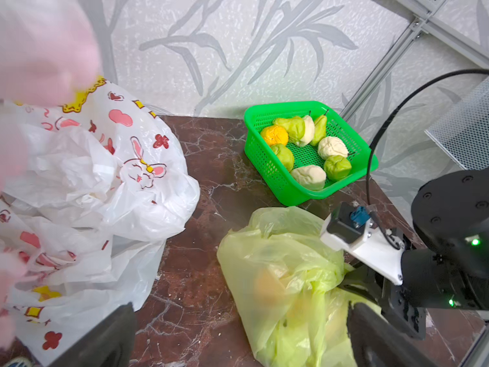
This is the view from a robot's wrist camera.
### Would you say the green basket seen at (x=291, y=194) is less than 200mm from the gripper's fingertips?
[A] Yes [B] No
[B]

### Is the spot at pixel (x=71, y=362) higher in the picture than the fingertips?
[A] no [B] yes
[A]

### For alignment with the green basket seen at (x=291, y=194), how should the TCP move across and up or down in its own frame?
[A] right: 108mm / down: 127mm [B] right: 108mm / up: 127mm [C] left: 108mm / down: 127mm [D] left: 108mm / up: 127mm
[A]

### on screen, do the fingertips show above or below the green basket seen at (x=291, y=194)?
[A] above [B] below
[B]

